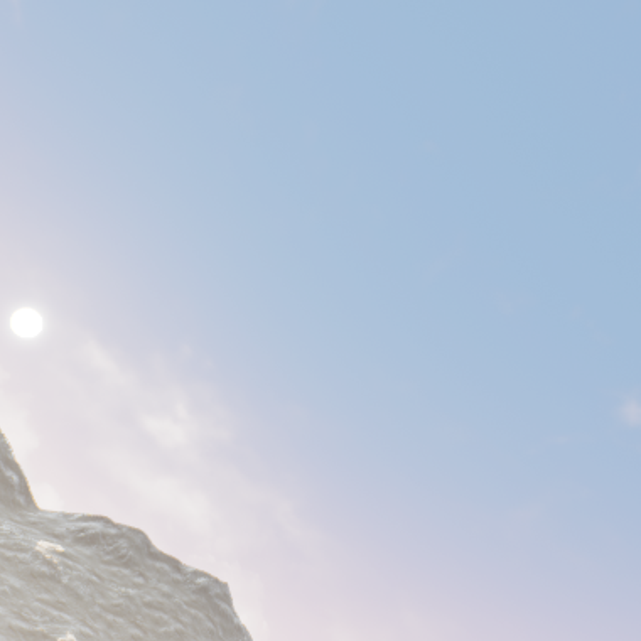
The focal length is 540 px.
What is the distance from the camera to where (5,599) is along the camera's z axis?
58.1 meters

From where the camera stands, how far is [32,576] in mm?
69747

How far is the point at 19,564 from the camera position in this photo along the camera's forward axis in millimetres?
70045

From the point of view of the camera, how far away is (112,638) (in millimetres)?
69493

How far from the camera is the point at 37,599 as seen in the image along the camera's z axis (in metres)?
64.1
